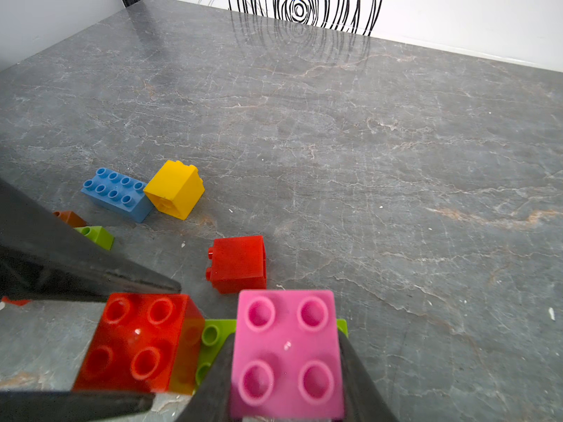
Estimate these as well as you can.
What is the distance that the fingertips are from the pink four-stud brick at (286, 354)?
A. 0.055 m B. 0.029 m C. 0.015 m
B
